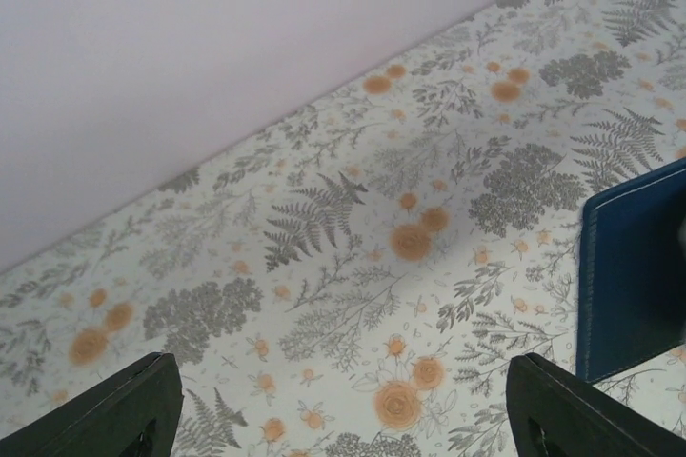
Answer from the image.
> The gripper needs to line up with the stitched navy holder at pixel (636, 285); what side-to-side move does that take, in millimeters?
Right: 128 mm.
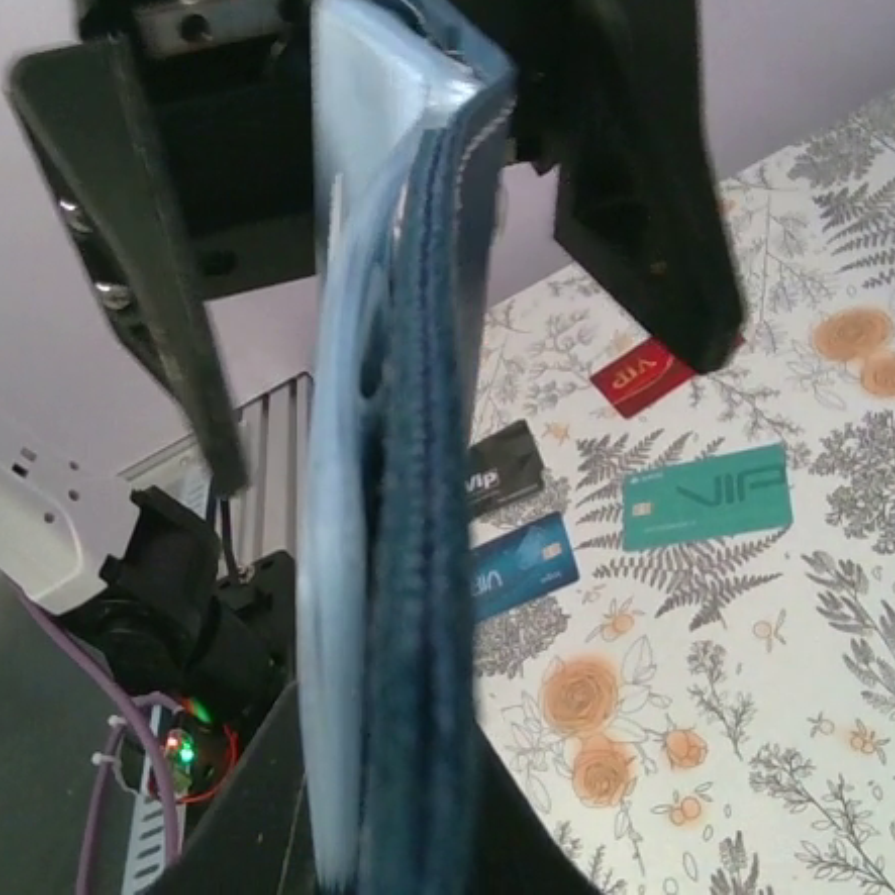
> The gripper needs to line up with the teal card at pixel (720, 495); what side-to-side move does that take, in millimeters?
Right: 177 mm.
